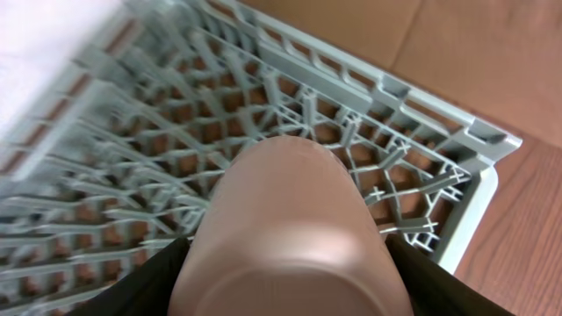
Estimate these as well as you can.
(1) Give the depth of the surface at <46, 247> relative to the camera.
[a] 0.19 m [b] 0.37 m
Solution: b
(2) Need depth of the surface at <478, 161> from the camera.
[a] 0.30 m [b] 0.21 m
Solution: a
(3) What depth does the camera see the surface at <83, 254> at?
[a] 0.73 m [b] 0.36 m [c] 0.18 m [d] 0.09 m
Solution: b
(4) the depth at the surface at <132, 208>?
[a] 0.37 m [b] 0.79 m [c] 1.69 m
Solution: a
